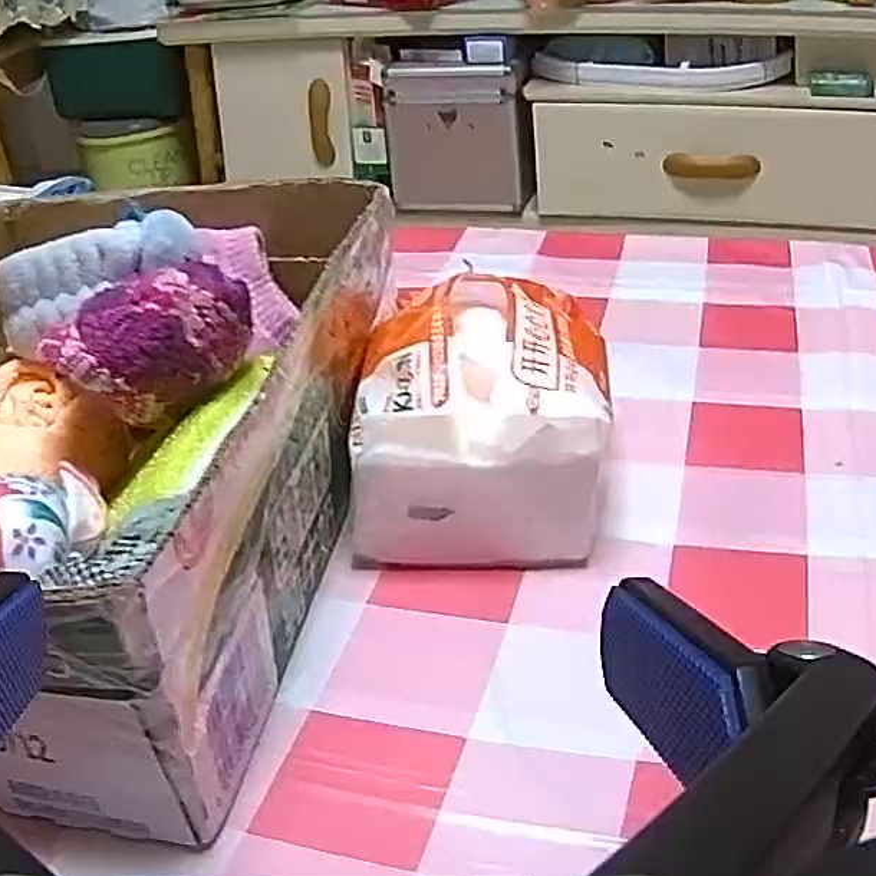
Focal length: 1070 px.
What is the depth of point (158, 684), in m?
0.255
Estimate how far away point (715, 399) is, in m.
0.502
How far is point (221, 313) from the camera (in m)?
0.362
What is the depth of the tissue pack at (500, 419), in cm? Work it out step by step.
True size ≈ 9.6 cm
Endpoints: (351, 419), (613, 419)
Size in pixels = 613 - 351 = 262 px
Depth = focal length × true size / size in pixels = 1070 × 9.6 / 262 = 39.2 cm
